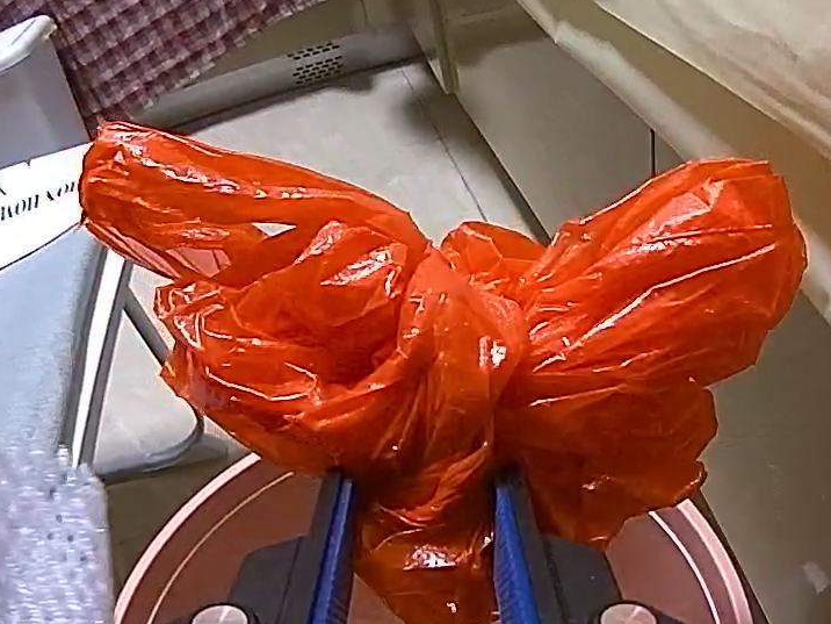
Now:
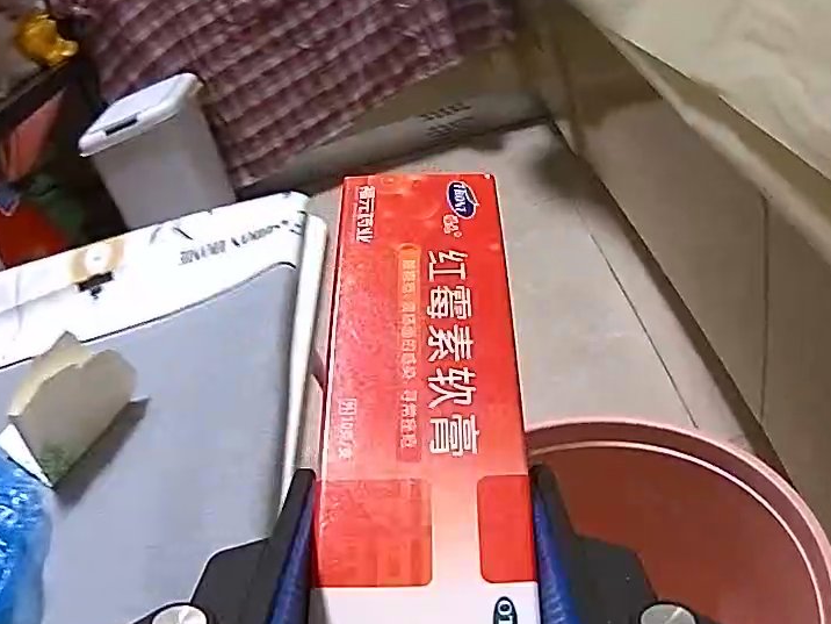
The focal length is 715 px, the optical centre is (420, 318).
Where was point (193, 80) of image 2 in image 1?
[47, 23]
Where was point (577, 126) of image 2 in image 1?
[449, 64]
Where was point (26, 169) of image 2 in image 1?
out of view
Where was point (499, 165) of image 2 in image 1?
[366, 105]
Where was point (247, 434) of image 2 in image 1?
[28, 429]
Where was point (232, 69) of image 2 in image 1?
[89, 9]
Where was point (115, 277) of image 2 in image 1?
out of view
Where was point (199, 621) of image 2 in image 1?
on the gripper
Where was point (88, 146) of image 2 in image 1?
out of view
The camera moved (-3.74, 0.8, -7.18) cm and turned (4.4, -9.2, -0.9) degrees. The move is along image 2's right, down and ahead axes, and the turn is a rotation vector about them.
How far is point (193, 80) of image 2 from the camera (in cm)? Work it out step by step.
Match in image 1: (47, 23)
Lens distortion: too large to triangulate
Depth ≈ 122.5 cm
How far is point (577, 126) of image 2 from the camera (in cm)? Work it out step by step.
Match in image 1: (449, 64)
Lens distortion: too large to triangulate
Depth ≈ 100.2 cm
